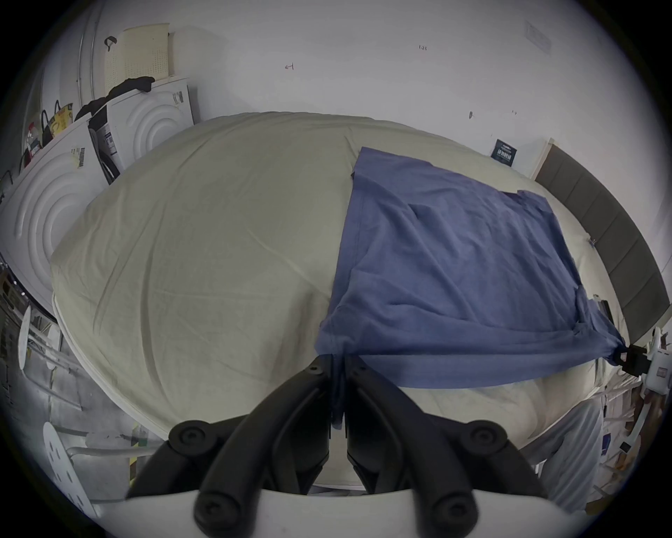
> Quick one: the shirt at [454, 262] or the spot at [236, 123], which is farther out from the camera?
spot at [236, 123]
> Quick one: the spot at [383, 162] or the spot at [344, 179], which is farther out from the camera?
spot at [383, 162]
> Quick one: the spot at [174, 254] or the spot at [327, 199], which is farther out from the camera?
spot at [327, 199]
> Quick one: the spot at [409, 340] or the spot at [207, 161], which is farther out from the camera?
spot at [207, 161]
> Taking depth into account, what's the distance between the spot at [409, 340] and the shirt at [454, 262]? (Unit: centimeters) Digits only.
12.5
